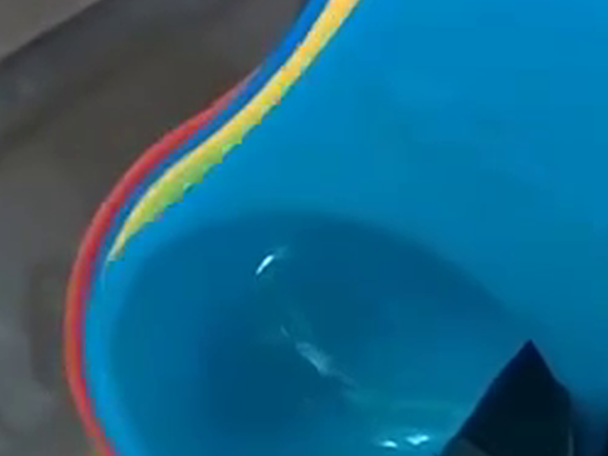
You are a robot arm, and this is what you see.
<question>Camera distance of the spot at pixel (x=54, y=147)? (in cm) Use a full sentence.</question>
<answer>From the lens, the spot at pixel (x=54, y=147) is about 20.0 centimeters away.</answer>
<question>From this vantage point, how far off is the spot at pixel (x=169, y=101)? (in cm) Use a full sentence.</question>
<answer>The spot at pixel (x=169, y=101) sits 20.3 centimeters from the camera.</answer>
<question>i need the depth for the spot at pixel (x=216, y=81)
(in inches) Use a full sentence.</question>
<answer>The estimated depth of the spot at pixel (x=216, y=81) from the camera is 8.0 inches.</answer>
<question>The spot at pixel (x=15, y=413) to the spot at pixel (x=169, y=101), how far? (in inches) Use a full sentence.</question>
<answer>The vector from the spot at pixel (x=15, y=413) to the spot at pixel (x=169, y=101) has a length of 3.2 inches.</answer>
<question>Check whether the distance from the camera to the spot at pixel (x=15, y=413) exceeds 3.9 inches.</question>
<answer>yes</answer>
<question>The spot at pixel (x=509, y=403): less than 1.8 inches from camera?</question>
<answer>no</answer>
